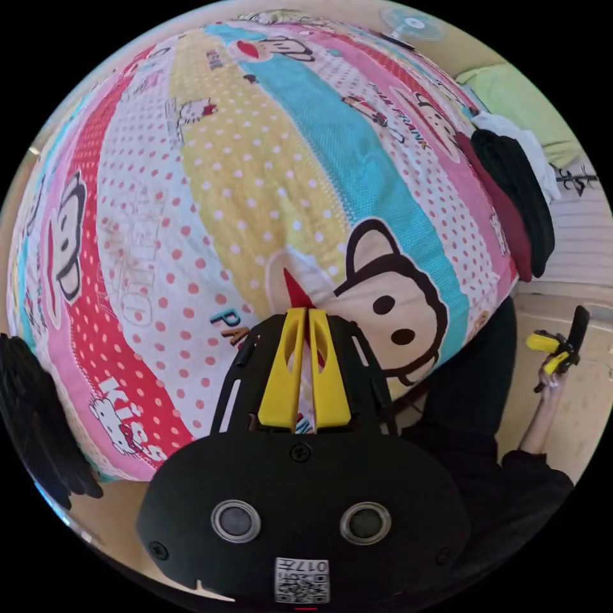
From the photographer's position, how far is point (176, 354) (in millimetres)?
136

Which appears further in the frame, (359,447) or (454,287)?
(454,287)

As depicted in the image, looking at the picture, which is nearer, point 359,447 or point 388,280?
point 359,447

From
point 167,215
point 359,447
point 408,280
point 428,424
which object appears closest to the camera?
point 359,447

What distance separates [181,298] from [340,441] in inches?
6.04

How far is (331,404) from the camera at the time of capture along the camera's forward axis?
67 millimetres

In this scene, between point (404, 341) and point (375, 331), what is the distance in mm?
41

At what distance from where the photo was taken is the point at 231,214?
0.131 metres

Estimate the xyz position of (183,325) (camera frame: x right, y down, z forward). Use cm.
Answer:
(-10.9, 1.2, 13.4)

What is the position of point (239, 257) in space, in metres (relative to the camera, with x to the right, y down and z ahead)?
(-0.057, -0.046, 0.140)

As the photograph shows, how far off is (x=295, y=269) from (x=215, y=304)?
76mm

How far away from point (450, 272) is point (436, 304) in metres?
0.049

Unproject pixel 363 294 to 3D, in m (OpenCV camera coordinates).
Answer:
(0.053, -0.018, 0.168)

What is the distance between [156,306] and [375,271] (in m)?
0.205

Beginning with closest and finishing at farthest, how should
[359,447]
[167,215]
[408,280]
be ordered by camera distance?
[359,447]
[167,215]
[408,280]

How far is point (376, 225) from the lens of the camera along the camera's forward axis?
0.159 m

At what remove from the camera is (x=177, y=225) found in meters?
0.120

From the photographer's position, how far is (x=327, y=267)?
16.0cm

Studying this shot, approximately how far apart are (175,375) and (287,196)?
195 millimetres

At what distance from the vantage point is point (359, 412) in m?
0.063

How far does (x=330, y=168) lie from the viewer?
142mm

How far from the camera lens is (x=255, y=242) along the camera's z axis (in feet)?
0.466

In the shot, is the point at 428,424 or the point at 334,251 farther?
the point at 428,424
